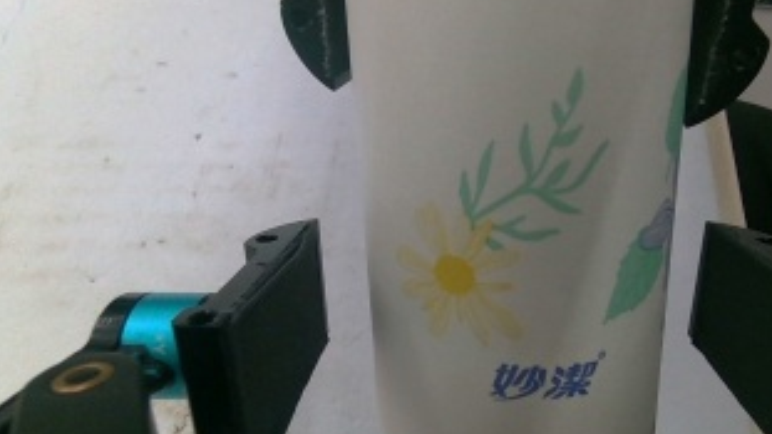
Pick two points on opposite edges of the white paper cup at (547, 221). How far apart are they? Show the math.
Actual span: about 4.3 cm
Endpoints: (368, 221), (671, 221)
Span in pixels = 671 - 368 = 303 px
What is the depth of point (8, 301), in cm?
18.5
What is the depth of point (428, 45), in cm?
6.7
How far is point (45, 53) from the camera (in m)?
0.233
